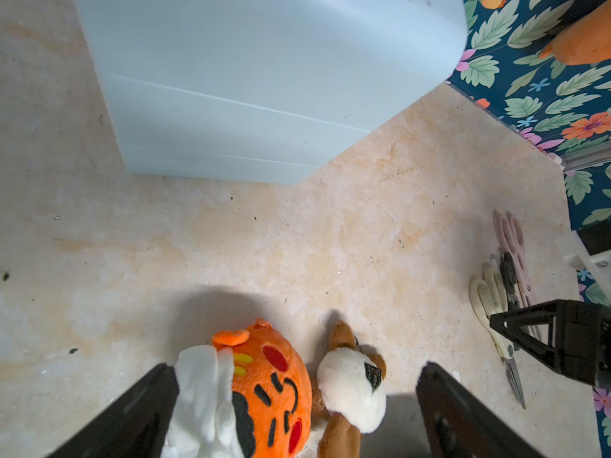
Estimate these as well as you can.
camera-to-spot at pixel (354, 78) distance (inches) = 4.1
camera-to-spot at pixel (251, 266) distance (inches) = 8.5
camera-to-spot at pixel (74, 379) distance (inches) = 6.0
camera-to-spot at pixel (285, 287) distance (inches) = 9.0
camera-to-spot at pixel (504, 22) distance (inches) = 14.1
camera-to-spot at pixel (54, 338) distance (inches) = 5.9
